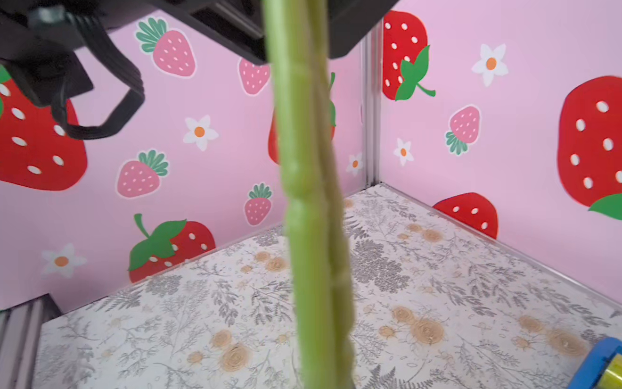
Let me know whether the surface at (173, 186) is farther from the camera than 1100 mm.
No
Give me the depth of the surface at (8, 63).
~120 mm
Measure the straight-line distance from the surface at (591, 310) to the surface at (537, 63).
~345 mm
